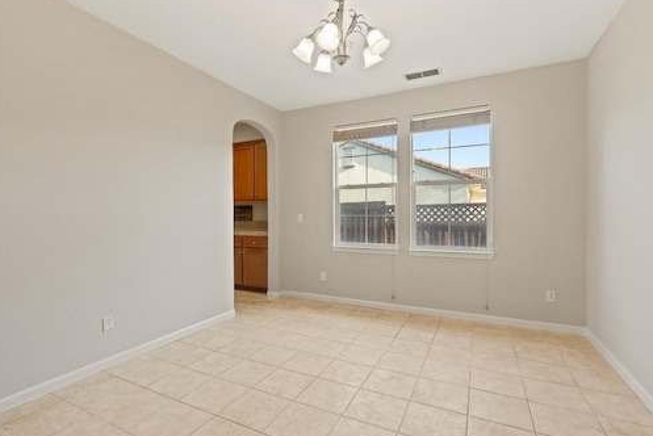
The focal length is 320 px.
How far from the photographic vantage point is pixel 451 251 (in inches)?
148

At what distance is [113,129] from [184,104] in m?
0.81

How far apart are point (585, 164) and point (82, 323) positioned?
4.68 m

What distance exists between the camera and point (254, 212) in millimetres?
5495

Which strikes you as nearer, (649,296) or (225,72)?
(649,296)

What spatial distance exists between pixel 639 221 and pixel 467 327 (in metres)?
1.82

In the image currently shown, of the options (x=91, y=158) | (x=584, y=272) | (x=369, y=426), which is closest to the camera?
(x=369, y=426)

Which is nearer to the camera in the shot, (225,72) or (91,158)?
(91,158)

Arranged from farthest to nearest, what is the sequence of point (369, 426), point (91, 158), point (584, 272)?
point (584, 272) > point (91, 158) > point (369, 426)

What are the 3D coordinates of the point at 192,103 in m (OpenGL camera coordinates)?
(-1.39, 1.18, -3.23)

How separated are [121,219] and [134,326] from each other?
0.93 metres

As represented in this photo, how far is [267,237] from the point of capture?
15.8 ft

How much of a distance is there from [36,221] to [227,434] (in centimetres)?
186

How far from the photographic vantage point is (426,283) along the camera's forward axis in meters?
3.88

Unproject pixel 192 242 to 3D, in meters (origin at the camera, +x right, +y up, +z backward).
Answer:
(-1.40, -0.26, -3.25)

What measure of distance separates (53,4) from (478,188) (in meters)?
4.12

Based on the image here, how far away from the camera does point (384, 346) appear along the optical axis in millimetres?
2960

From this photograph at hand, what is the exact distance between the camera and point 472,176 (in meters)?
3.70

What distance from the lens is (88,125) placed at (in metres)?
2.36

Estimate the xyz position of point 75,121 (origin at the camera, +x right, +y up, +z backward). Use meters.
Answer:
(-1.85, 0.71, -2.28)

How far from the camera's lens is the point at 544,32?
109 inches

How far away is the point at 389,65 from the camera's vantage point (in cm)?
331

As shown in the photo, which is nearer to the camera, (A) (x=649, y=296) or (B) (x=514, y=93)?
(A) (x=649, y=296)
